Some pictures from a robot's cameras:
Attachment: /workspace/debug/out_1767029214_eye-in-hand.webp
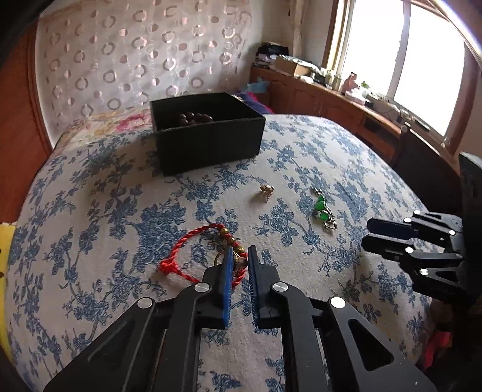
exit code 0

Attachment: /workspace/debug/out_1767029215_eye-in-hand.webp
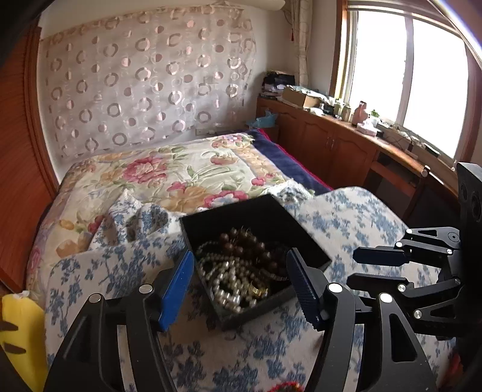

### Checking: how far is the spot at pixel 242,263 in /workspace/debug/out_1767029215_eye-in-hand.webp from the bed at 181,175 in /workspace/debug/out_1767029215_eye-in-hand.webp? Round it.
31 inches

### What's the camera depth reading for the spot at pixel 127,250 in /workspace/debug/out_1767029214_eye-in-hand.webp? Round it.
5 inches

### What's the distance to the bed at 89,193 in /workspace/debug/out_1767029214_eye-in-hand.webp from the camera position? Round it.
7 inches

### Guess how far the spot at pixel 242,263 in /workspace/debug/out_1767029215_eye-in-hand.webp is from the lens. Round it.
8 inches

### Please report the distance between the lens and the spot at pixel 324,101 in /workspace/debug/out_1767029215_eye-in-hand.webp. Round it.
57 inches

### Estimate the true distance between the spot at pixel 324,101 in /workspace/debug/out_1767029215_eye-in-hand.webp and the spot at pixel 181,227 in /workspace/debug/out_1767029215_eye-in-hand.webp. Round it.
71 inches

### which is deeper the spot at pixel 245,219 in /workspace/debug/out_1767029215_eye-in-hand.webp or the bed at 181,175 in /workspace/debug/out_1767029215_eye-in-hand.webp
the bed at 181,175 in /workspace/debug/out_1767029215_eye-in-hand.webp

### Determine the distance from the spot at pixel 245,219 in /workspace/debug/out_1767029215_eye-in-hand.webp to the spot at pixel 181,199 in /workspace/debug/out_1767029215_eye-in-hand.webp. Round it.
21 inches

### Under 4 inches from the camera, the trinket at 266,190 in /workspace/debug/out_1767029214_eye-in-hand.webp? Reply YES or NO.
NO

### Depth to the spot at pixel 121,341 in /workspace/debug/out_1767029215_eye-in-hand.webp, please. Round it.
5 inches

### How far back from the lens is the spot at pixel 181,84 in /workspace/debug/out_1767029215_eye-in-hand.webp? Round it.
59 inches

